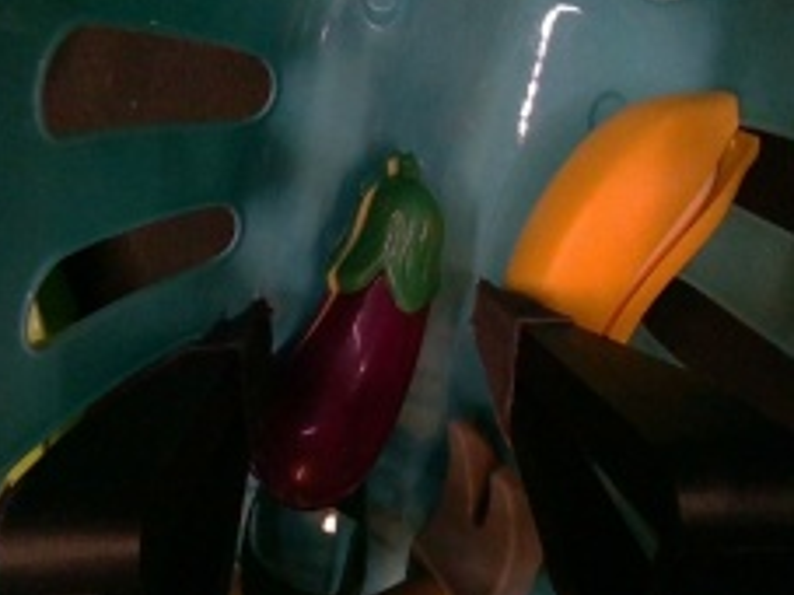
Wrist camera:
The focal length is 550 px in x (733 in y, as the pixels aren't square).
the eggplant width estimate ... 0.03 m
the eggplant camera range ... 0.14 m
